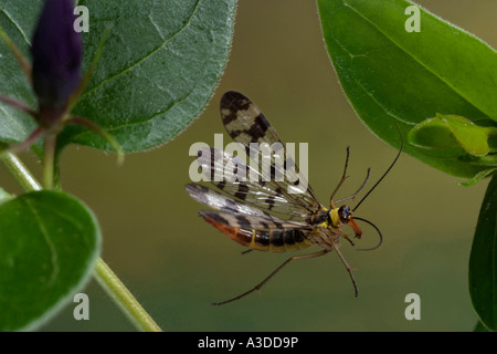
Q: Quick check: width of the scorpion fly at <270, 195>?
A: 19 mm.
